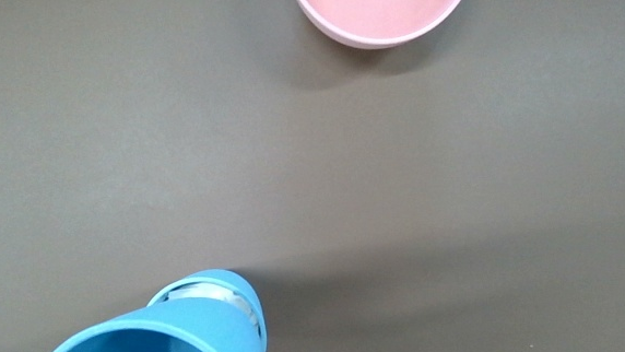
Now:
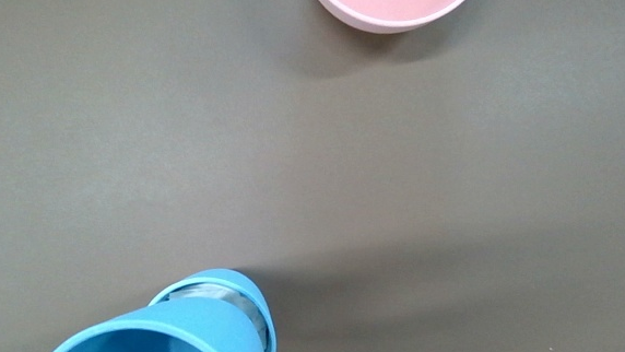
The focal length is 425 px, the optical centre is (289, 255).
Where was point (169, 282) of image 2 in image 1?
[168, 282]
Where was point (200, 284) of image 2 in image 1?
[197, 284]
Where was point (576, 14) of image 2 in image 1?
[553, 30]
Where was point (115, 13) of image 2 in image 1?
[119, 29]
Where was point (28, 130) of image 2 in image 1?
[37, 139]
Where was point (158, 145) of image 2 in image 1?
[159, 153]
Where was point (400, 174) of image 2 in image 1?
[387, 180]
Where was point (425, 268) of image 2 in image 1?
[412, 269]
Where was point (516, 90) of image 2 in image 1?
[497, 100]
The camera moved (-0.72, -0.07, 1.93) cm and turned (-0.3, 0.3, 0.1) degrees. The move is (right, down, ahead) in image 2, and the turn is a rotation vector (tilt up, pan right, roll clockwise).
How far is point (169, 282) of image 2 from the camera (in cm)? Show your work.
In image 1: (168, 282)
Lens distortion: small
Corrected for the turn = (168, 282) rotated by (0.3, -0.3, -0.1) degrees = (166, 280)
Disparity in x = 166 - 169 = -3 px, too small to triangulate
Depth by eye: about 33.8 cm
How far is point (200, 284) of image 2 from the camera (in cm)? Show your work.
In image 1: (197, 284)
Lens distortion: small
Corrected for the turn = (197, 284) rotated by (0.3, -0.3, -0.1) degrees = (195, 282)
Disparity in x = 195 - 200 = -5 px, too small to triangulate
Depth by eye: about 26.6 cm
